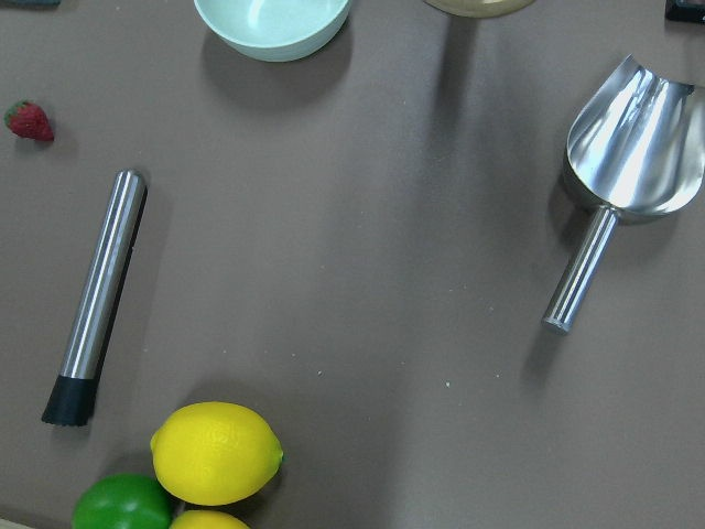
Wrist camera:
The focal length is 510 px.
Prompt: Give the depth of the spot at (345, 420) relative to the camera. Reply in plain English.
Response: Roughly 0.381 m.

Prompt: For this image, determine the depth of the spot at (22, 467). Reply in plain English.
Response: It's about 0.398 m away.

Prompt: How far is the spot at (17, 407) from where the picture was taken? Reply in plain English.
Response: Somewhere near 0.408 m.

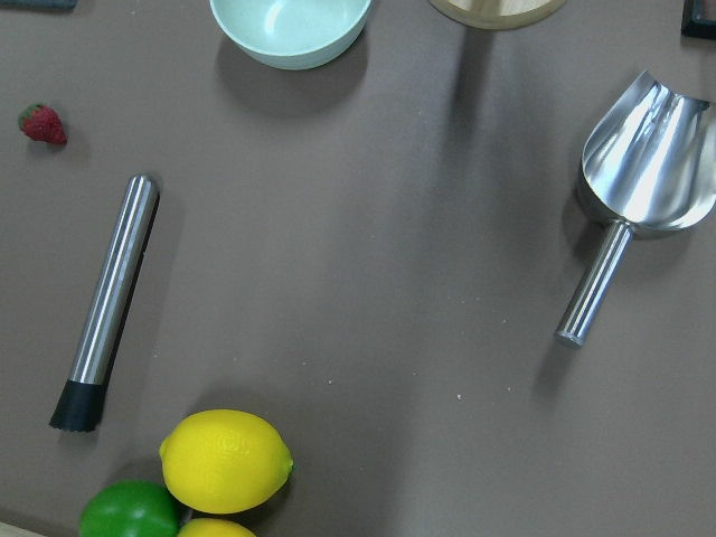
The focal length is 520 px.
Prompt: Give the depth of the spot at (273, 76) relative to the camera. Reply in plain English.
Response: Roughly 0.454 m.

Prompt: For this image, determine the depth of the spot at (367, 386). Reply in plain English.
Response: It's about 0.391 m away.

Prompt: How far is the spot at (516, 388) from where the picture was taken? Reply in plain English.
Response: Somewhere near 0.381 m.

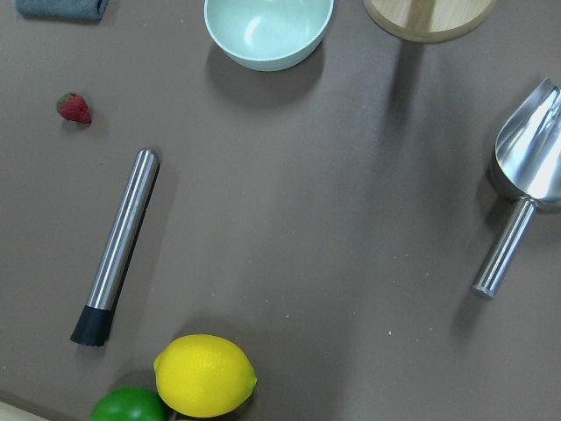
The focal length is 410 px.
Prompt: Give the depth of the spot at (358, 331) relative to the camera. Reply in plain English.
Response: Roughly 0.380 m.

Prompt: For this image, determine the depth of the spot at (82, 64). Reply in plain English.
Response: It's about 0.494 m away.

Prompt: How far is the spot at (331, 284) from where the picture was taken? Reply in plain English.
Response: Somewhere near 0.393 m.

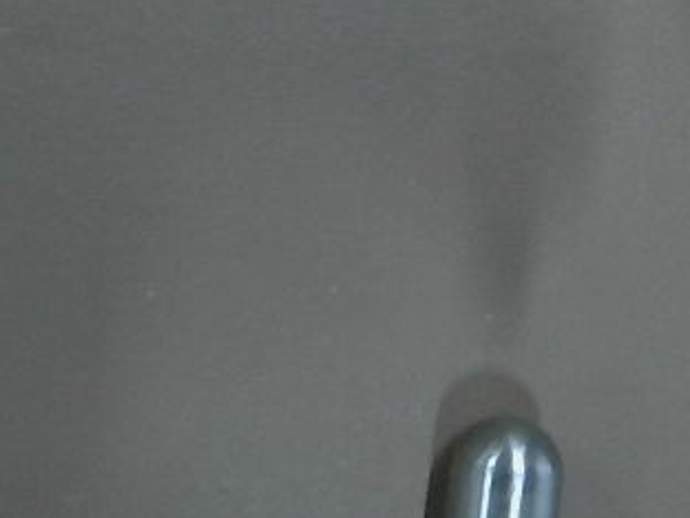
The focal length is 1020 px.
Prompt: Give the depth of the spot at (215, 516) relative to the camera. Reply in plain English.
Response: Roughly 0.234 m.

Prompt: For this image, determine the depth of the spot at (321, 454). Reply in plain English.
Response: It's about 0.234 m away.

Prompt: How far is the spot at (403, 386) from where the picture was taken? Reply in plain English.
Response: Somewhere near 0.235 m.

